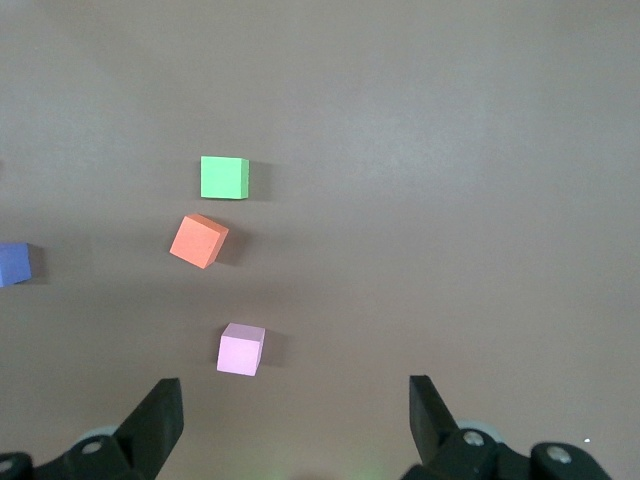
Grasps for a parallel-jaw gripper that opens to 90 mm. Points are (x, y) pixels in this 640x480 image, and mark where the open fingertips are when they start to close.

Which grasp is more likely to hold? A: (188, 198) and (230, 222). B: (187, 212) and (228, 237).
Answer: B

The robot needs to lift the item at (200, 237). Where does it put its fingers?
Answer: [[174, 231], [227, 249]]

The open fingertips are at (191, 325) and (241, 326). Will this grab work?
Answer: No

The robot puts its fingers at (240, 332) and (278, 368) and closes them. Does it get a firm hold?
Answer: No

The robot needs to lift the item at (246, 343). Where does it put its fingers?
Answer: [[217, 344], [266, 352]]

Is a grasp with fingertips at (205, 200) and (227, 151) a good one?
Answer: Yes

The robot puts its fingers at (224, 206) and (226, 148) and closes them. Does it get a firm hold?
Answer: Yes

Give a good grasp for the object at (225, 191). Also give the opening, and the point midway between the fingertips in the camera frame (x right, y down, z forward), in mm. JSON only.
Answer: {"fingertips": [[226, 202], [231, 152]], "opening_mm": 77, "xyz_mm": [-145, -98, 597]}

